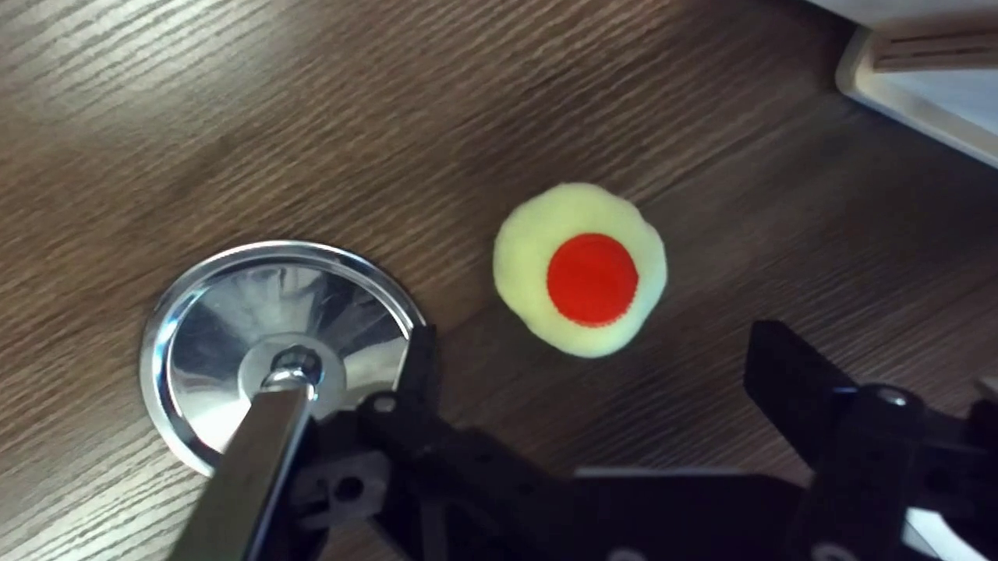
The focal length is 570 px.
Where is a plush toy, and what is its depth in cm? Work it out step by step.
Pixel: (581, 271)
Opposite edges: (506, 219), (649, 312)
Span in the image = sqrt((649 - 506)**2 + (312 - 219)**2) = 171 px
Physical span ~ 5.8 cm
Depth = focal length * physical span / span in the image = 570 * 5.8 / 171 = 19.3 cm
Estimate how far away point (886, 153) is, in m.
0.205
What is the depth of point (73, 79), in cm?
16.8
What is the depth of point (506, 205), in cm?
19.5
